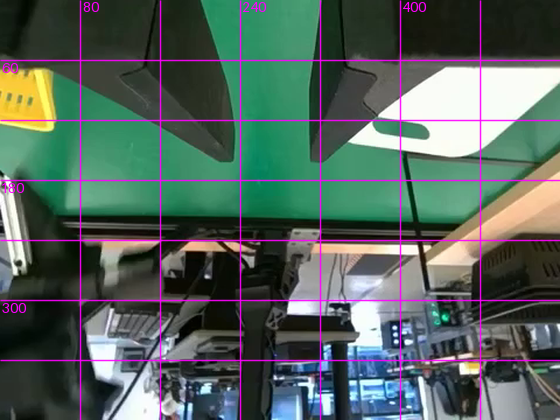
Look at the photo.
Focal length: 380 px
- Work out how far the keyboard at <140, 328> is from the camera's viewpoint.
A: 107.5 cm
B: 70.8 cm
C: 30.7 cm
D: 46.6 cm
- A: 107.5 cm
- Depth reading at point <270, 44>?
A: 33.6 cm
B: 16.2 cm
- A: 33.6 cm
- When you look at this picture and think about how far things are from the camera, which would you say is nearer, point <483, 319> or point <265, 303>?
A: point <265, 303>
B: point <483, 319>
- B: point <483, 319>
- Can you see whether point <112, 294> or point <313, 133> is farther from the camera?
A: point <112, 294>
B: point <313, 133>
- A: point <112, 294>
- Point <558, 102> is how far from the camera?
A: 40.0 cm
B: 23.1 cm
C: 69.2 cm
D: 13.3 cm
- A: 40.0 cm
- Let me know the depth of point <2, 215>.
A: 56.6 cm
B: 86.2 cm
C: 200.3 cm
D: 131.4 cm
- A: 56.6 cm
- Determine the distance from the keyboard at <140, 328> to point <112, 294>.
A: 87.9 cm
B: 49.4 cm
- A: 87.9 cm
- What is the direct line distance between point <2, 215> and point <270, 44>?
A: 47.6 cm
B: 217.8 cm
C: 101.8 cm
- A: 47.6 cm
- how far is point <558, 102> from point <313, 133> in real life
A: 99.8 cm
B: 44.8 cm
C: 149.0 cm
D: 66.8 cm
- B: 44.8 cm
